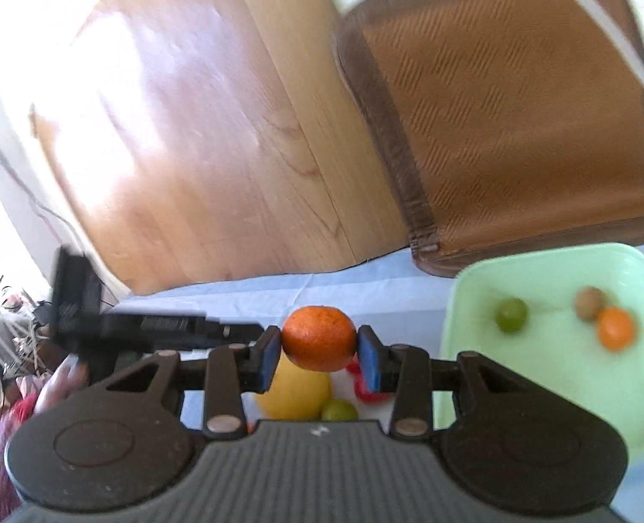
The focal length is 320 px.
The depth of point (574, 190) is 29.2 centimetres.
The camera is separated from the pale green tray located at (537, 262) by 21.8 centimetres.
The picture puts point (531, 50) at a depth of 21.6 centimetres.
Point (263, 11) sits 27.3 centimetres from the camera.
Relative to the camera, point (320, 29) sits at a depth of 27.9 centimetres.
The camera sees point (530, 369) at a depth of 19.4 centimetres.
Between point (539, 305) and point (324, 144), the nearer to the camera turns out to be point (539, 305).
